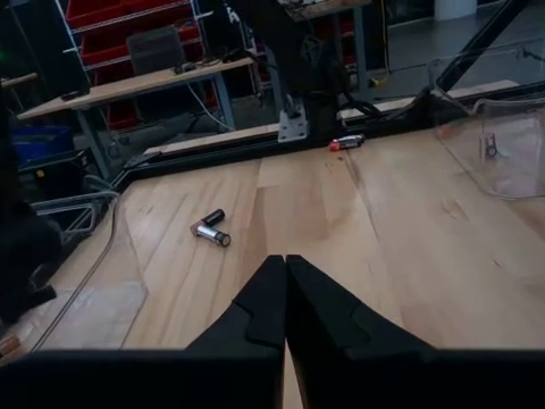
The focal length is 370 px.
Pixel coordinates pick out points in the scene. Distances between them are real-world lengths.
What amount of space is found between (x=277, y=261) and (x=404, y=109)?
1.935ft

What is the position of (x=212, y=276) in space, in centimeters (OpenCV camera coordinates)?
(-6.3, 7.5, 38.1)

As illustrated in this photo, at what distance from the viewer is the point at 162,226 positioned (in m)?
0.49

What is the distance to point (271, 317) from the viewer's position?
6.7 cm

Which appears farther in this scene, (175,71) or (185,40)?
(185,40)

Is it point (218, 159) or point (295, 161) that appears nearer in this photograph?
point (295, 161)

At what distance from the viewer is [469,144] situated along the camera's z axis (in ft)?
1.73

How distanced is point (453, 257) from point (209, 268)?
23.8 centimetres

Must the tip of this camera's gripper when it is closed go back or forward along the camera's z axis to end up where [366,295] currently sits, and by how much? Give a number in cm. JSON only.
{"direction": "forward", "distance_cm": 20.9}

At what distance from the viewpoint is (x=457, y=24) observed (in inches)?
162.20

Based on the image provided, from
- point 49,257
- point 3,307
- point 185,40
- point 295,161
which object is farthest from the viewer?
point 185,40

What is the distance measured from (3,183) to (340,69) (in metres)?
0.48

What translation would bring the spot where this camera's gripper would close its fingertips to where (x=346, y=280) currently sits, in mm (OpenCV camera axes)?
(65, 49, 230)

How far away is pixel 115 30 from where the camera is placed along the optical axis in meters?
3.21

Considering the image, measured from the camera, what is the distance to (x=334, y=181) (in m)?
0.52

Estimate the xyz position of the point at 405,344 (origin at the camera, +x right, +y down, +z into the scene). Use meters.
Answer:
(0.021, 0.022, 0.059)

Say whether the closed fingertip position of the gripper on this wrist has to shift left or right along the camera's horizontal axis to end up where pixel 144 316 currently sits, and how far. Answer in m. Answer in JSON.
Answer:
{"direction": "left", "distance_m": 0.126}

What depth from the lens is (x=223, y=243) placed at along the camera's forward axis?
0.42m

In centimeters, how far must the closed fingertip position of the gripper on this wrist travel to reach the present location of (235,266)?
28.5

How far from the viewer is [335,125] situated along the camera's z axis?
0.62 m

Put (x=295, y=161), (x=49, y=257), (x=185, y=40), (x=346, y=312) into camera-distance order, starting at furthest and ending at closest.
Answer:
1. (x=185, y=40)
2. (x=295, y=161)
3. (x=49, y=257)
4. (x=346, y=312)

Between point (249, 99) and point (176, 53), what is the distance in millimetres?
774

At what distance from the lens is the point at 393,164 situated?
529 millimetres

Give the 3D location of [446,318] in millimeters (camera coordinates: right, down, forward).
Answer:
(131, 86, 283)

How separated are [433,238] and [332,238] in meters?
0.10

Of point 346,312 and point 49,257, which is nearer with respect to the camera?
point 346,312

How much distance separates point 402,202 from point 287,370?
249 mm
